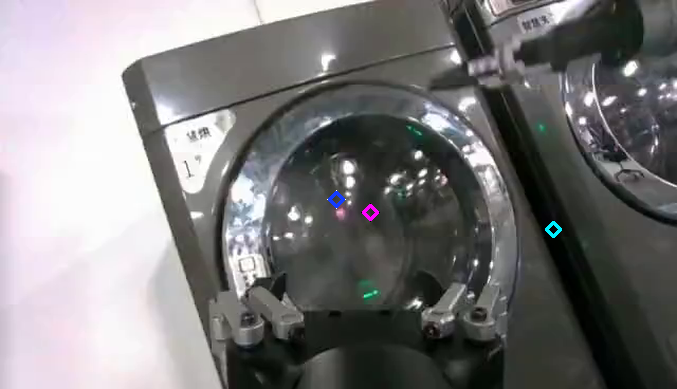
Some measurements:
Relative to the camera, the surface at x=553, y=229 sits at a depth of 734mm.
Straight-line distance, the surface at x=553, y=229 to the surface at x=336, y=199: 474mm.
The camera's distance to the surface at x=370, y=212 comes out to 644mm.
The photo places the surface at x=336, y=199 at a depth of 637mm.
